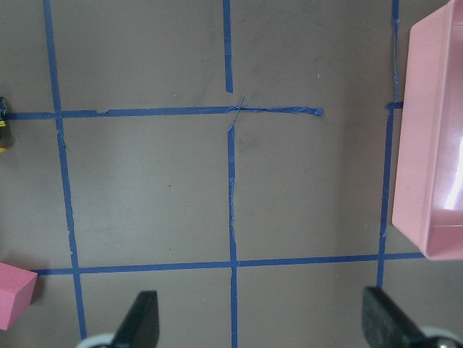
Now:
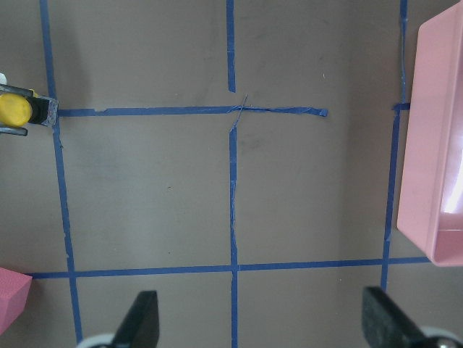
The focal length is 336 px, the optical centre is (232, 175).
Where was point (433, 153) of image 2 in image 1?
[425, 150]
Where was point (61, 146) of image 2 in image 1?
[65, 147]
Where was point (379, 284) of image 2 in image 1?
[376, 279]
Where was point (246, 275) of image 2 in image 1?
[245, 271]
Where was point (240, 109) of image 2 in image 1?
[238, 109]
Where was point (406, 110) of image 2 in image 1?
[400, 109]
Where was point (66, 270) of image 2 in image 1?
[70, 266]
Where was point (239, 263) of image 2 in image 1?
[238, 259]
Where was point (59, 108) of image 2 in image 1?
[63, 109]
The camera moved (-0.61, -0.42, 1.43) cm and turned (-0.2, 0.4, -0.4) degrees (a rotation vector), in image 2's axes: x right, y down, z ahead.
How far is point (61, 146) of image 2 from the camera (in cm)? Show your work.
In image 1: (65, 147)
Lens distortion: small
Without the rotation = (65, 147) rotated by (0.2, -0.4, 0.4) degrees = (62, 145)
Shift in x = 62 - 61 = 1 px, too small to triangulate
Depth by eye: about 46.5 cm
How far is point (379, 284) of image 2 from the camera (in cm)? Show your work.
In image 1: (376, 279)
Lens distortion: small
Without the rotation = (376, 279) rotated by (0.2, -0.4, 0.4) degrees = (372, 278)
Shift in x = 372 - 379 = -7 px, too small to triangulate
Depth by eye: about 52.7 cm
